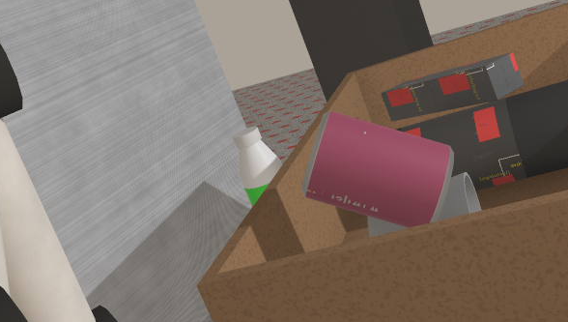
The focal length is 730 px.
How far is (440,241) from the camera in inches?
18.13

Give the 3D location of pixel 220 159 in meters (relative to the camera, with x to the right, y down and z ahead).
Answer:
(-0.116, -0.003, 1.353)

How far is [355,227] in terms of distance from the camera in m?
0.825

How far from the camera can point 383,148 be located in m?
0.570

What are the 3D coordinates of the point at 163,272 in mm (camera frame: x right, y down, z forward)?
(-193, 179, 1187)

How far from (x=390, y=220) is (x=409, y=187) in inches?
1.57

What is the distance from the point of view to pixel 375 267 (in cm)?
47.9

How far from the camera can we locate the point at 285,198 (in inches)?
26.90

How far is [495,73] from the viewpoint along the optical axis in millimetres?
769

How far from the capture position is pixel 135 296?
44.50 inches

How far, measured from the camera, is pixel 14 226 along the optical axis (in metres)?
0.452

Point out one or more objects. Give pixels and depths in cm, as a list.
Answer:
- bottle (545, 128): 71.7 cm
- box (454, 88): 81.3 cm
- can (378, 171): 56.5 cm
